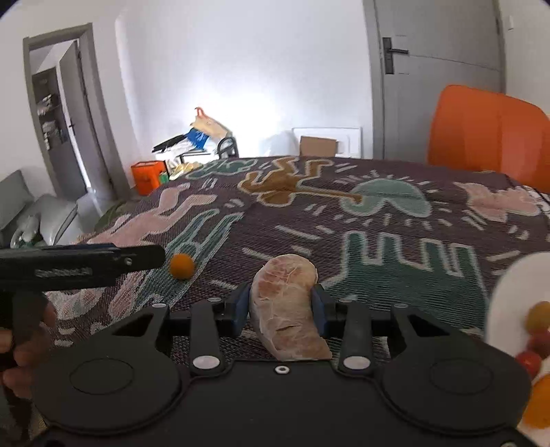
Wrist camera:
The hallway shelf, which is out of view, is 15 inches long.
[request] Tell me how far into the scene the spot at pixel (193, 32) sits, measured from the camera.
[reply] 146.1cm
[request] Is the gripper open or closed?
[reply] Closed around an object
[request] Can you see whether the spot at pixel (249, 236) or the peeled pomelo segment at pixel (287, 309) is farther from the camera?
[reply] the spot at pixel (249, 236)
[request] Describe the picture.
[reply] A black gripper holds a pinkish-orange, bumpy object over a table with a dark patterned covering, with a bowl of fruit at the right and an orange chair behind it.
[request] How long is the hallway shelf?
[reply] The hallway shelf is 15 inches long.
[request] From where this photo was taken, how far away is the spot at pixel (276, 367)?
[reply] 5.6cm
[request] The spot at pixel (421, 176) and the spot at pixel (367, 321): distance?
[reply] 34.5cm
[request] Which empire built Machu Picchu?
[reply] The Inca Empire built Machu Picchu.
